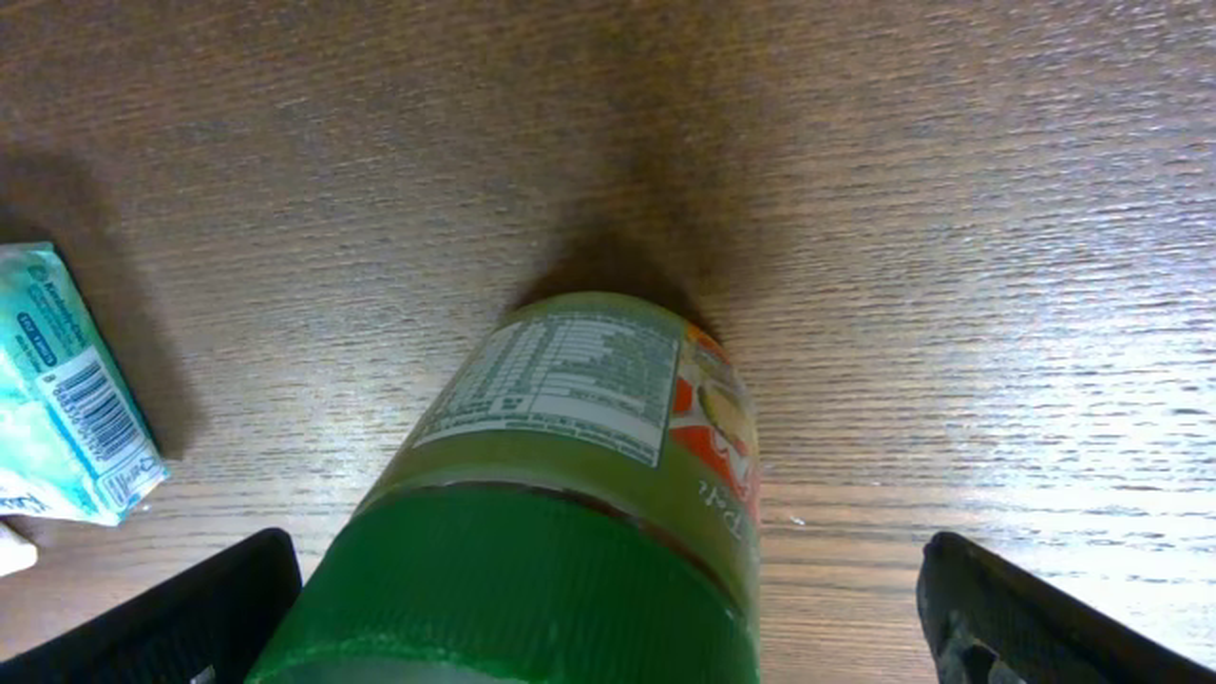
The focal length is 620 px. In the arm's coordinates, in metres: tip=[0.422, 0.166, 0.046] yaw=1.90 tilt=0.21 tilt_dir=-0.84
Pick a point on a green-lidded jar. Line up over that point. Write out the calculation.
Green-lidded jar: pixel (542, 559)
Spot straight below the gripper: (648, 386)
Gap right in the picture ~ -0.002 m
Gap up in the picture ~ 0.024 m (measured parallel to the ground, though from here the point appears below the landing spot)
Picture right, in the arm's axes = (cos(yaw), sin(yaw)) = (cos(1.90), sin(1.90)) = (-0.323, 0.946)
Picture up, in the arm's axes = (-sin(yaw), cos(yaw)) = (-0.946, -0.323)
Move = gap right * picture right + gap up * picture up = -0.002 * (-0.323, 0.946) + 0.024 * (-0.946, -0.323) = (-0.022, -0.010) m
Goal = tip + move = (0.422, 0.166) + (-0.022, -0.010) = (0.400, 0.156) m
Distance to move = sqrt((-0.022)**2 + (-0.010)**2) = 0.024 m
Already lined up (within 0.02 m)? 0.024 >= 0.02, so no
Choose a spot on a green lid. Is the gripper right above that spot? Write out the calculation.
Green lid: pixel (491, 580)
Spot straight below the gripper: (648, 386)
Gap right in the picture ~ -0.007 m
Gap up in the picture ~ 0.023 m (measured parallel to the ground, though from here the point appears below the landing spot)
Picture right, in the arm's axes = (cos(yaw), sin(yaw)) = (cos(1.90), sin(1.90)) = (-0.323, 0.946)
Picture up, in the arm's axes = (-sin(yaw), cos(yaw)) = (-0.946, -0.323)
Move = gap right * picture right + gap up * picture up = -0.007 * (-0.323, 0.946) + 0.023 * (-0.946, -0.323) = (-0.019, -0.014) m
Goal = tip + move = (0.422, 0.166) + (-0.019, -0.014) = (0.403, 0.152) m
Distance to move = sqrt((-0.019)**2 + (-0.014)**2) = 0.024 m
Lined up (within 0.02 m)? 0.024 >= 0.02, so no
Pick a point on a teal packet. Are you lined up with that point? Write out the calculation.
Teal packet: pixel (82, 466)
Spot straight below the gripper: (648, 386)
Gap right in the picture ~ -0.146 m
Gap up in the picture ~ -0.032 m
Picture right, in the arm's axes = (cos(yaw), sin(yaw)) = (cos(1.90), sin(1.90)) = (-0.323, 0.946)
Picture up, in the arm's axes = (-sin(yaw), cos(yaw)) = (-0.946, -0.323)
Move = gap right * picture right + gap up * picture up = -0.146 * (-0.323, 0.946) + (-0.032) * (-0.946, -0.323) = (0.077, -0.128) m
Goal = tip + move = (0.422, 0.166) + (0.077, -0.128) = (0.499, 0.038) m
Distance to move = sqrt(0.077**2 + (-0.128)**2) = 0.149 m
Lined up (within 0.02 m)? 0.149 >= 0.02, so no
